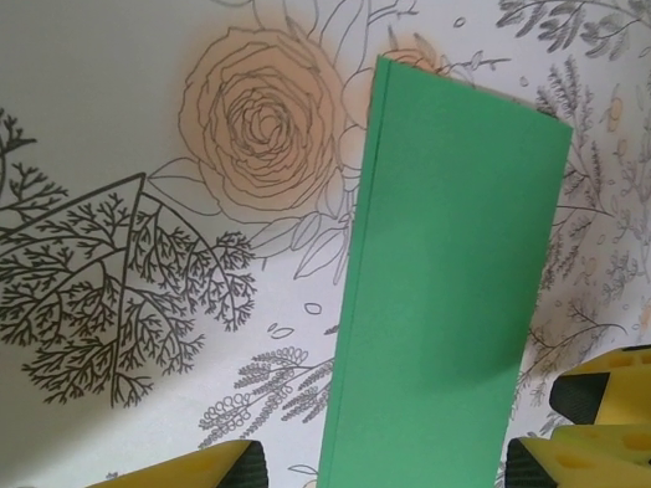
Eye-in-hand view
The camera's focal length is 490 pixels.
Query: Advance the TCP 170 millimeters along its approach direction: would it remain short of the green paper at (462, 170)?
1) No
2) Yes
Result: 1
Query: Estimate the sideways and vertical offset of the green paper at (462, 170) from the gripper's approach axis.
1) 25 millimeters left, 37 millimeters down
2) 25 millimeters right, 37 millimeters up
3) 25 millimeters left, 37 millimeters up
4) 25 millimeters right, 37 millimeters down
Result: 2
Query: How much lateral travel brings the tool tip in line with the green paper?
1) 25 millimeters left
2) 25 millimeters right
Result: 2
